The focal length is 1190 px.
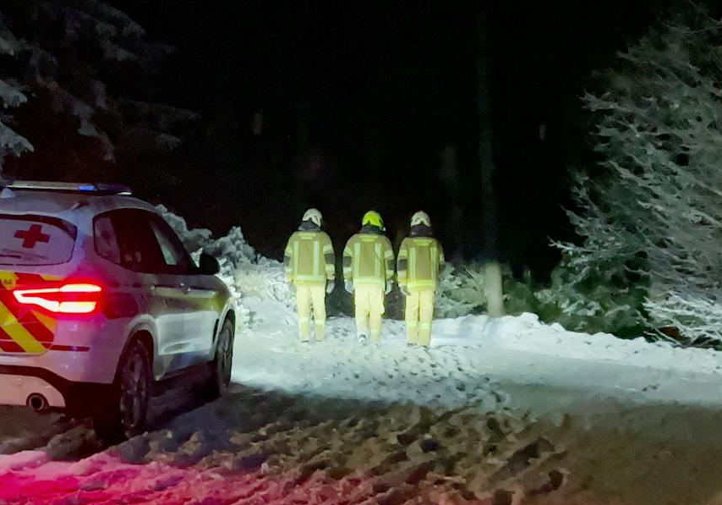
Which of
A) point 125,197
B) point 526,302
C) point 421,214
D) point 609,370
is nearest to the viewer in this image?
point 125,197

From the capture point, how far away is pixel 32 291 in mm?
8054

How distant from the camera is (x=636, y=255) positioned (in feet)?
81.5

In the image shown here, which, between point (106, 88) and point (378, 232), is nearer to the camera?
point (378, 232)

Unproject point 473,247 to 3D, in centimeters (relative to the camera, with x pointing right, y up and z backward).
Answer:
(338, 14, -3644)

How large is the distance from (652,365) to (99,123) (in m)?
18.9

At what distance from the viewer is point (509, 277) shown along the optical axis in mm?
29430

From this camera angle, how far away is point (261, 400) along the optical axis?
11340mm

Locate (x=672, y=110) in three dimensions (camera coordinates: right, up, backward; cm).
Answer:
(515, 235, -2033)

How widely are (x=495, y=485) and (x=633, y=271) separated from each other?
15.6 metres

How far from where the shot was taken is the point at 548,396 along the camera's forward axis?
12.8 m

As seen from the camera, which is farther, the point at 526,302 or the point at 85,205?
the point at 526,302

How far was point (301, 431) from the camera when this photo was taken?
957 cm

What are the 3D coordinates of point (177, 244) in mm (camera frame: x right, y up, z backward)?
(-1662, 70, -10685)

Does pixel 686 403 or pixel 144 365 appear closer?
pixel 144 365

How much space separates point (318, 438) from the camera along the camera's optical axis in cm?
928

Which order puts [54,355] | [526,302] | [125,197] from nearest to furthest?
[54,355], [125,197], [526,302]

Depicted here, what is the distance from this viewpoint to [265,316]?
22194 mm

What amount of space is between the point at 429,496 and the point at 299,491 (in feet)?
2.64

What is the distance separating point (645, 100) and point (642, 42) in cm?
109

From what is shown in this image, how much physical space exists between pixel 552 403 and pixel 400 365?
337 centimetres

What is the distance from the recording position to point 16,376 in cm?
798

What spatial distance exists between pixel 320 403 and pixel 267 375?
2.44 meters
